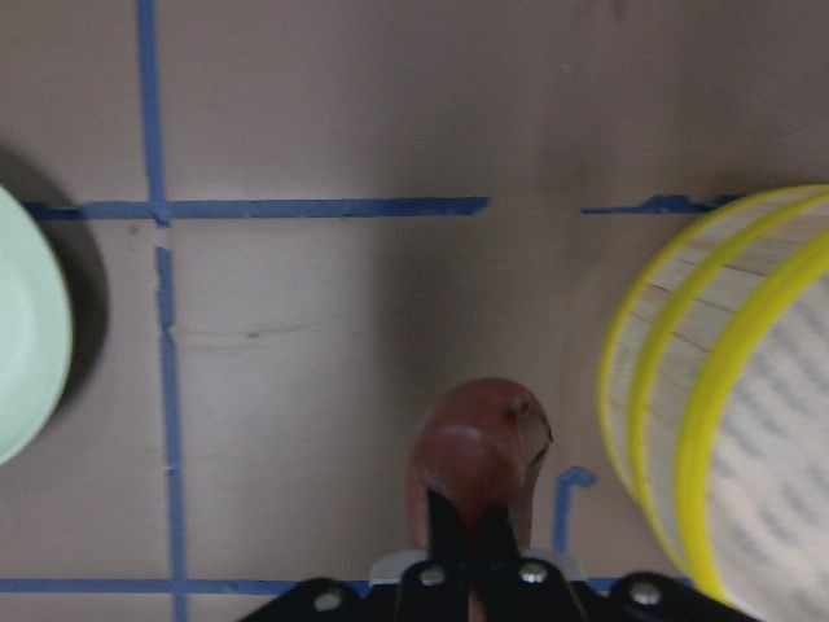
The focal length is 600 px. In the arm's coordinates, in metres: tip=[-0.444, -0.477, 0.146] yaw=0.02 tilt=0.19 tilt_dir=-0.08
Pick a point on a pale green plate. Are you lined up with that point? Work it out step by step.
Pale green plate: at (35, 316)
Spot straight below the gripper: (381, 373)
Offset right in the image ≈ -0.180 m
Offset up in the image ≈ 0.040 m
Image right, in the arm's axes = (cos(yaw), sin(yaw)) = (cos(0.02), sin(0.02)) = (1.000, 0.020)
Image up, in the arm's axes = (-sin(yaw), cos(yaw)) = (-0.020, 1.000)
Move = offset right * image right + offset up * image up = -0.180 * (1.000, 0.020) + 0.040 * (-0.020, 1.000) = (-0.181, 0.036) m
New position = tip + move = (-0.444, -0.477) + (-0.181, 0.036) = (-0.625, -0.441) m
Length of the move = sqrt((-0.181)^2 + 0.036^2) = 0.185 m
Lined up (within 0.02 m)? 0.185 >= 0.02, so no
